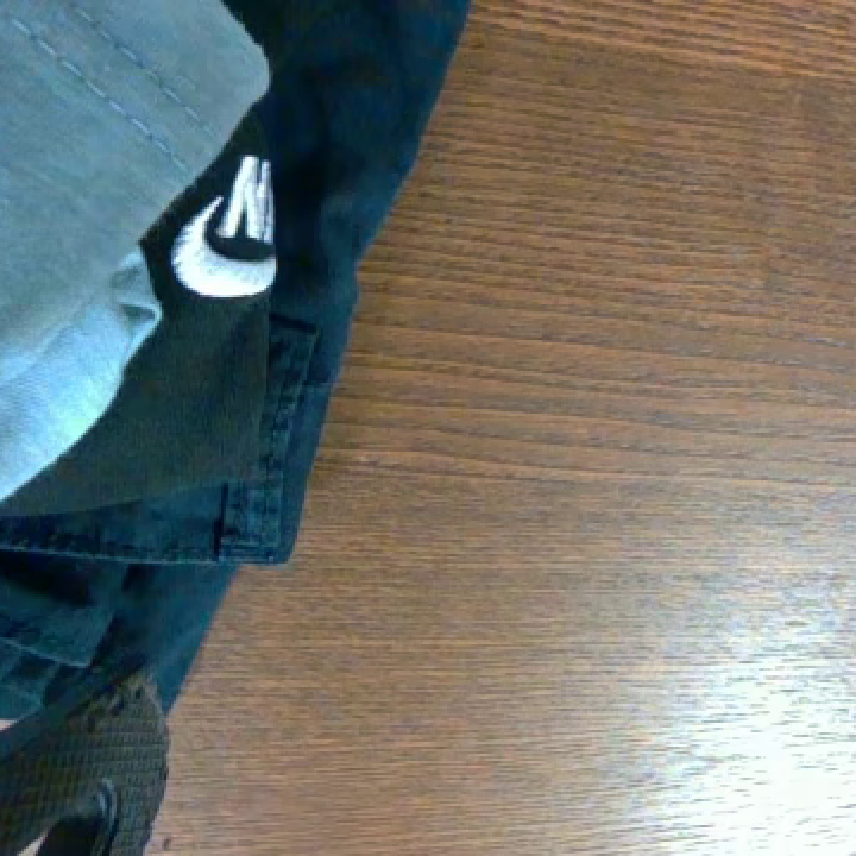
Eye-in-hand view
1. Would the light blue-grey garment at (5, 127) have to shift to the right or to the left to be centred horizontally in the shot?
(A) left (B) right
(B)
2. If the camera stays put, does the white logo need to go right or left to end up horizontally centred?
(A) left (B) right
(B)
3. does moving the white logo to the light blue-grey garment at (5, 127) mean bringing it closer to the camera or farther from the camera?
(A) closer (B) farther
(A)
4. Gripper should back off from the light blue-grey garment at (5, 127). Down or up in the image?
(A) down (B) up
(A)
